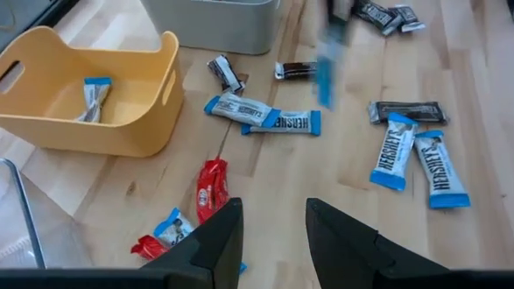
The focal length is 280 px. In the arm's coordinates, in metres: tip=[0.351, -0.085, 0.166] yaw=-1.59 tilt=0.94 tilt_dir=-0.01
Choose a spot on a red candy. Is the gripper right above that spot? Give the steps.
Red candy: pixel (213, 196)
Going straight down, the gripper lands at: (264, 287)
Error right in the picture ≈ -0.049 m
Error up in the picture ≈ 0.082 m
Picture right, in the arm's axes = (cos(yaw), sin(yaw)) = (cos(-1.59), sin(-1.59)) = (-0.019, -1.000)
Picture up, in the arm's axes = (-sin(yaw), cos(yaw)) = (1.000, -0.019)
Move = error right * picture right + error up * picture up = -0.049 * (-0.019, -1.000) + 0.082 * (1.000, -0.019) = (0.083, 0.047) m
Goal = tip + move = (0.351, -0.085) + (0.083, 0.047) = (0.434, -0.038) m
Distance to move = sqrt(0.083^2 + 0.047^2) = 0.095 m
Lined up (within 0.02 m)? 0.095 >= 0.02, so no
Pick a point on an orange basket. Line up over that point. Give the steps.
Orange basket: pixel (35, 108)
Going straight down, the gripper lands at: (264, 287)
Error right in the picture ≈ -0.282 m
Error up in the picture ≈ 0.207 m
Picture right, in the arm's axes = (cos(yaw), sin(yaw)) = (cos(-1.59), sin(-1.59)) = (-0.019, -1.000)
Picture up, in the arm's axes = (-sin(yaw), cos(yaw)) = (1.000, -0.019)
Move = error right * picture right + error up * picture up = -0.282 * (-0.019, -1.000) + 0.207 * (1.000, -0.019) = (0.212, 0.278) m
Goal = tip + move = (0.351, -0.085) + (0.212, 0.278) = (0.563, 0.193) m
Distance to move = sqrt(0.212^2 + 0.278^2) = 0.350 m
Lined up already (within 0.02 m)? 0.350 >= 0.02, so no
